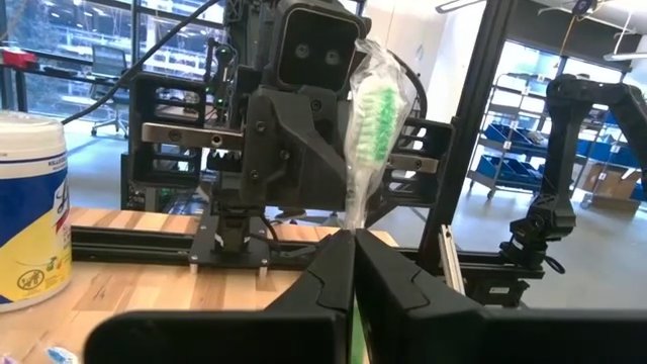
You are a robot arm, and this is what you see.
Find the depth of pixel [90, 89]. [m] Looks like 3.511m.
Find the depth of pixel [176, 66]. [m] Looks like 3.766m.
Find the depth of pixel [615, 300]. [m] Looks like 2.631m.
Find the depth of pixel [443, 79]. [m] Looks like 4.290m.
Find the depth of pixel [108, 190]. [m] Looks like 2.655m.
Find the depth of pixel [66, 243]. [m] Looks like 0.393m.
